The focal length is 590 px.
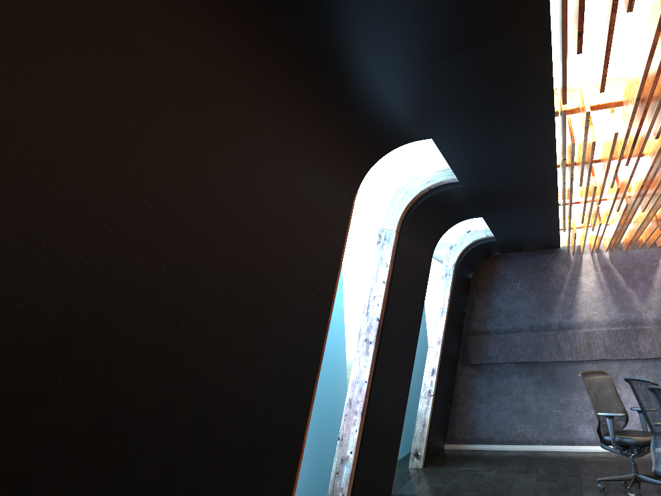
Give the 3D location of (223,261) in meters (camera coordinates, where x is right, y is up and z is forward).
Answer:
(-0.53, -0.06, 2.96)

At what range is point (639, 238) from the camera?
900 centimetres

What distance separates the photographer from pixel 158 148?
7.73ft

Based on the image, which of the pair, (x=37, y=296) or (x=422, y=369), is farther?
(x=422, y=369)

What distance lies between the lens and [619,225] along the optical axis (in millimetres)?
7287

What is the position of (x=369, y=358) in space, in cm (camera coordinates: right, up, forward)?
(36, -101, 567)

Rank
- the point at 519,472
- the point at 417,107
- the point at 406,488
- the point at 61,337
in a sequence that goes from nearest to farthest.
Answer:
the point at 61,337 → the point at 417,107 → the point at 406,488 → the point at 519,472

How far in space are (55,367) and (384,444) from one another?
485cm

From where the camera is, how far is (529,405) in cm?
973

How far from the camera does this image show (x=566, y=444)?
948 cm

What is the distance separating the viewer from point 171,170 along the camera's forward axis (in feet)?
8.07

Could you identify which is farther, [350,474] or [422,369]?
[422,369]

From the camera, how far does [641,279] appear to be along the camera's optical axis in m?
9.37

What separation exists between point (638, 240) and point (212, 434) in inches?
320

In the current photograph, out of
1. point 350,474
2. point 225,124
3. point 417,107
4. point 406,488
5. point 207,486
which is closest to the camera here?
point 225,124

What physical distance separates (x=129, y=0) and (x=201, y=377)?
1793mm

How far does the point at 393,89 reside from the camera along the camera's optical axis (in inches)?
136

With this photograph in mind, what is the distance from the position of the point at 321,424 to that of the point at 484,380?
14.1ft

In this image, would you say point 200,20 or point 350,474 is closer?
point 200,20

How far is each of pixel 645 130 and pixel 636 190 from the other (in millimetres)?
1912

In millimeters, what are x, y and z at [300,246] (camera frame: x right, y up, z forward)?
(-190, 10, 3751)

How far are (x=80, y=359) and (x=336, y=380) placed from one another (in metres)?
5.17

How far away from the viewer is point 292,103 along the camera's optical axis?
3166 mm
